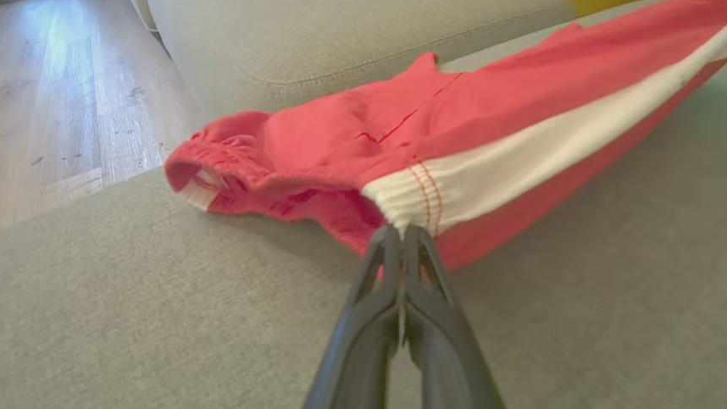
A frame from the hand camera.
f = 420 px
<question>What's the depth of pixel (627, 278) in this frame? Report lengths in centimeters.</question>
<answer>17.0 cm</answer>
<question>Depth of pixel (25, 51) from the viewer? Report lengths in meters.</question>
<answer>1.823 m</answer>
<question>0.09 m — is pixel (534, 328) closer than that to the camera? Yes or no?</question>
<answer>No</answer>
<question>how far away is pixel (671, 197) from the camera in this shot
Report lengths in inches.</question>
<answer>7.9 in</answer>
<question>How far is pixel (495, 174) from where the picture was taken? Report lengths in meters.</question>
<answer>0.120 m</answer>
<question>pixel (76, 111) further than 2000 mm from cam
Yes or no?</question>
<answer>No</answer>
